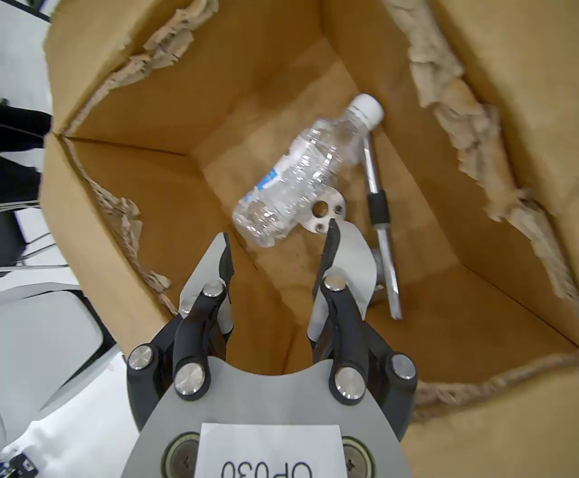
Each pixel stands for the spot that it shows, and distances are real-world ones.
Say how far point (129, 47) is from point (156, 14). 2.7 cm
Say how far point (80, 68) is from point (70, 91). 1.9 cm
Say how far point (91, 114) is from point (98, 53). 4.7 cm
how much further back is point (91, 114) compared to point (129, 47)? 3.1 cm
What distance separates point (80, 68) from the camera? 13.6 cm
